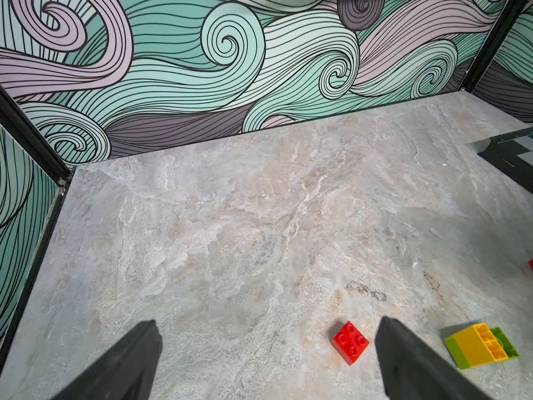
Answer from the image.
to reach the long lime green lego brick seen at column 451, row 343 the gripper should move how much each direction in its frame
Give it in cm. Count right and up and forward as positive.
(23.4, -19.5, 11.9)

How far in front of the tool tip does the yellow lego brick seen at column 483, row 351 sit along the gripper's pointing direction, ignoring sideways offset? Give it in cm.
9.7

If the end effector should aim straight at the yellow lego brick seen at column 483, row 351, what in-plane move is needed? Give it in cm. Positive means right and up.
(24.6, -17.3)

